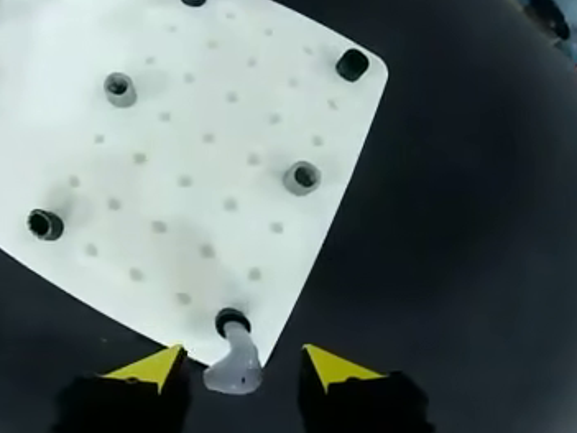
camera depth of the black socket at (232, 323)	117 mm.
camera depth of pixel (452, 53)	183 mm.
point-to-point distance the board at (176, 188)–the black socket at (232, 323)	55 mm.
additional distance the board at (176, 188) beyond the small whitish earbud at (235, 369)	34 mm.
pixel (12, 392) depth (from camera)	103 mm.
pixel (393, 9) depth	175 mm.
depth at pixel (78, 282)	114 mm.
